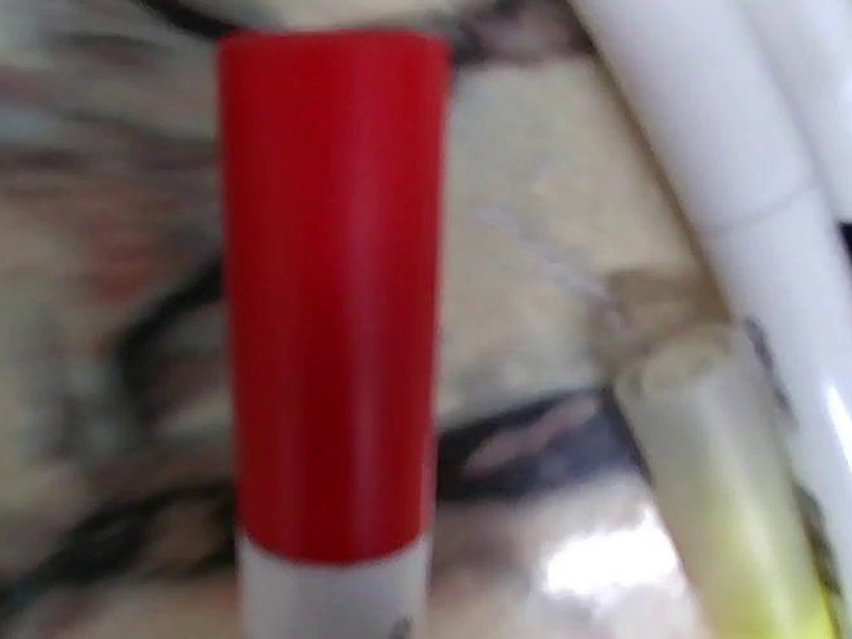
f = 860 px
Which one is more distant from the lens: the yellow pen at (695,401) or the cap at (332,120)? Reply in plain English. Of the yellow pen at (695,401) and the cap at (332,120), the one sitting further away is the yellow pen.
